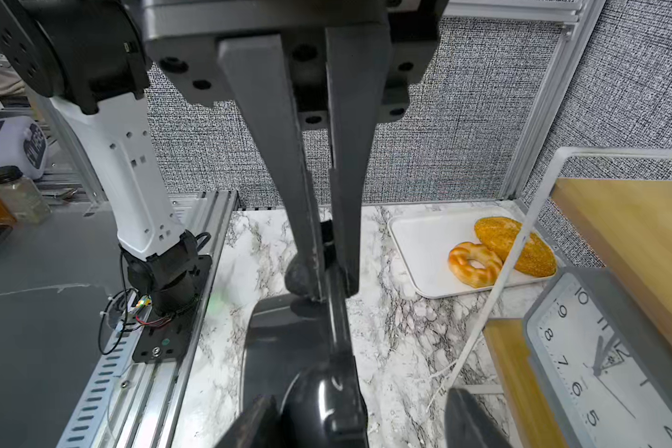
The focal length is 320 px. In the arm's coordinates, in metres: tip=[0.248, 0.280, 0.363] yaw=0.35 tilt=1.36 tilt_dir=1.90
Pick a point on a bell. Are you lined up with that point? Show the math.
Bell: pixel (322, 422)
Going straight down, the gripper lands at: (363, 411)
Gap right in the image ≈ -0.012 m
Gap up in the image ≈ -0.004 m
Image right, in the arm's axes = (cos(yaw), sin(yaw)) = (cos(0.35), sin(0.35)) = (0.939, 0.343)
Image up, in the arm's axes = (-sin(yaw), cos(yaw)) = (-0.343, 0.939)
Move = gap right × image right + gap up × image up = -0.012 × (0.939, 0.343) + (-0.004) × (-0.343, 0.939) = (-0.010, -0.008) m
Goal = tip + move = (0.248, 0.280) + (-0.010, -0.008) = (0.238, 0.272) m
Distance to move = √((-0.010)² + (-0.008)²) = 0.013 m
Lined up (within 0.02 m)? 0.013 < 0.02, so yes
